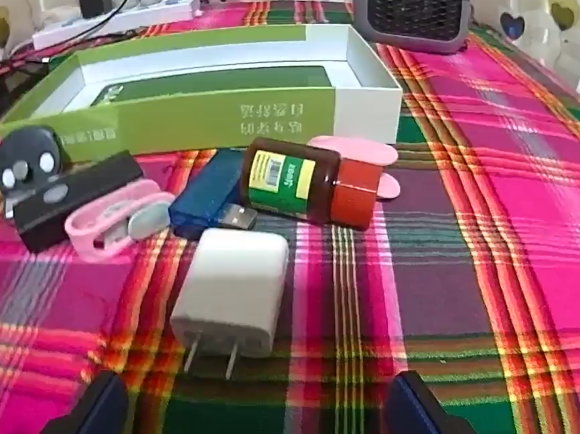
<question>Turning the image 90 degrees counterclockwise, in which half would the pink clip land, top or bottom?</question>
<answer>Bottom.</answer>
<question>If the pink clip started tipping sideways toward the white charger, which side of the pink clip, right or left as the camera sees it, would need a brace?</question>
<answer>Right.</answer>
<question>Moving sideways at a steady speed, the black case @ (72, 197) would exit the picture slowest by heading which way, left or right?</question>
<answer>Right.</answer>
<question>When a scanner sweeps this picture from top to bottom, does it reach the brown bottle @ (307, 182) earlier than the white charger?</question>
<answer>Yes.</answer>
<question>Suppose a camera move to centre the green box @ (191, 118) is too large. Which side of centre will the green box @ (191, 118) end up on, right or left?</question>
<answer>Right.</answer>
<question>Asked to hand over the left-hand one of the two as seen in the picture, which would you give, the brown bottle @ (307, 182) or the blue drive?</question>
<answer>The blue drive.</answer>
